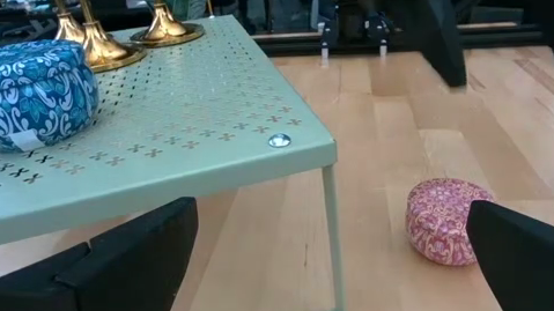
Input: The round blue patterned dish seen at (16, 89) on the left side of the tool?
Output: Yes
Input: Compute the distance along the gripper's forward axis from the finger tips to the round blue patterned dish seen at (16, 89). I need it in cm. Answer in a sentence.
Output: The remaining forward travel before the fingers are even with the round blue patterned dish seen at (16, 89) is 6 cm.
